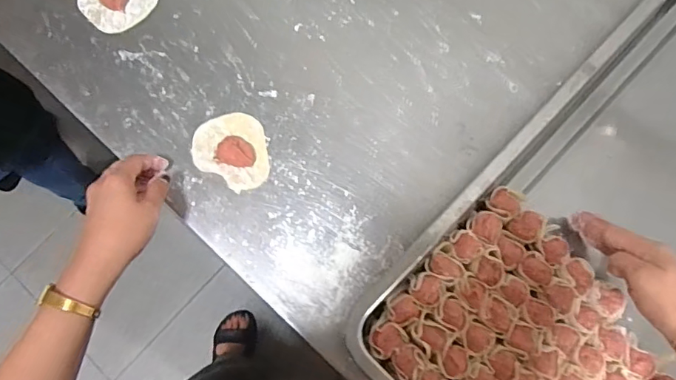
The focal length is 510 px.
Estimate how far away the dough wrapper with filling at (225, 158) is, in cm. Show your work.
Endpoints: (237, 112), (237, 194)
Real size: about 8.6 cm
Size in the image = 194 - 112 = 82 px
Distance from the camera = focal length * real size / size in the image = 510 * 8.6 / 82 = 53.5 cm
